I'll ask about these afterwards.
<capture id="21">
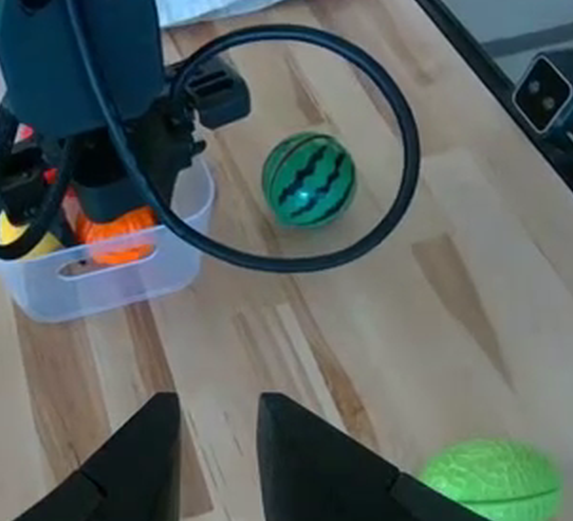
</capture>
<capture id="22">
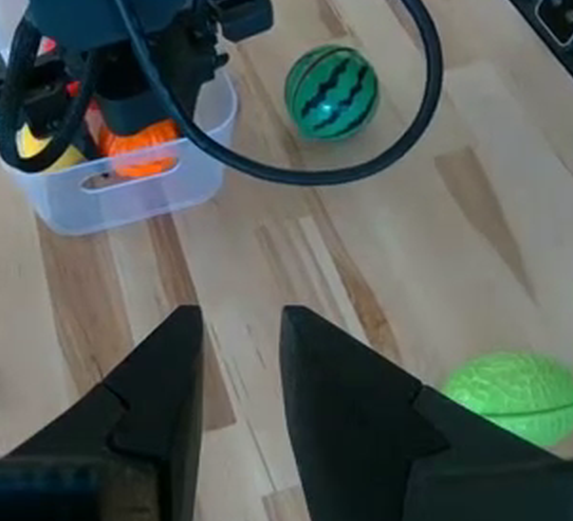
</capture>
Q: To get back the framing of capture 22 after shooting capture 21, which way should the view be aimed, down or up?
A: down
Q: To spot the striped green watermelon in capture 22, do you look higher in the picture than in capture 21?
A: yes
